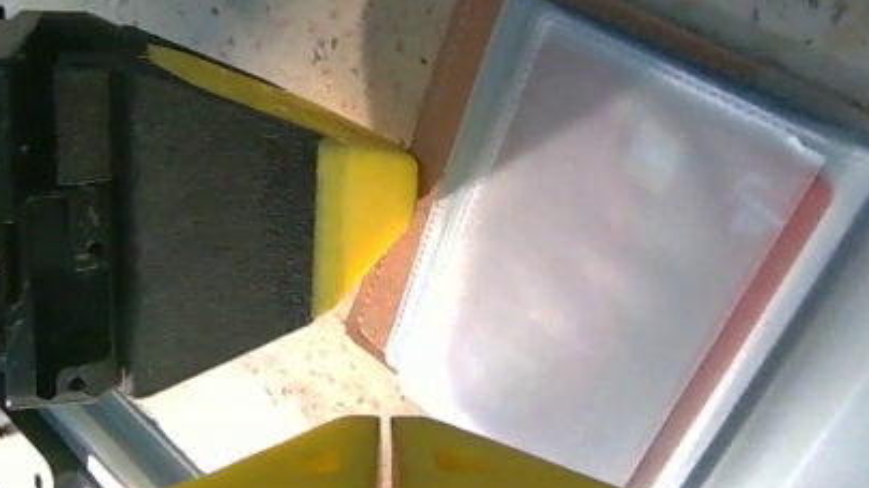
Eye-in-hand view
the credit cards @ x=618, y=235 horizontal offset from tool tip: right by 42 mm
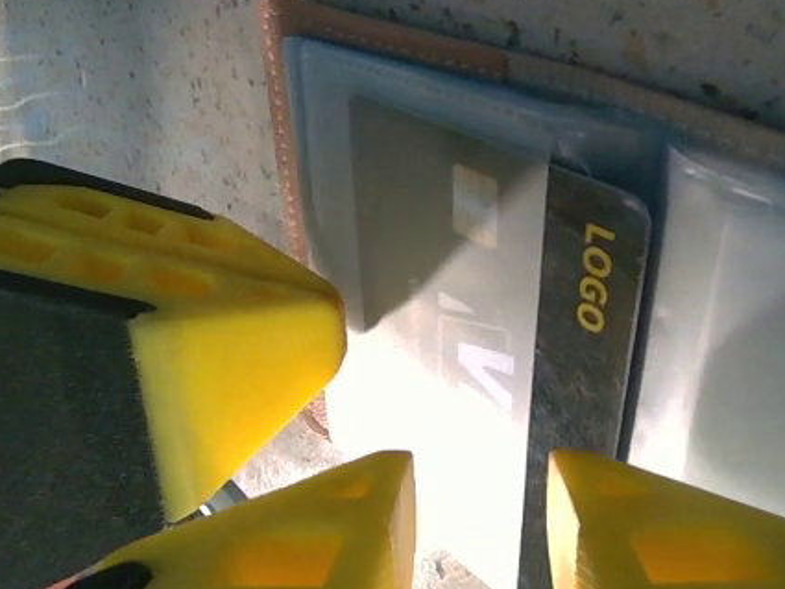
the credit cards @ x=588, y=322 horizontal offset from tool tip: right by 14 mm
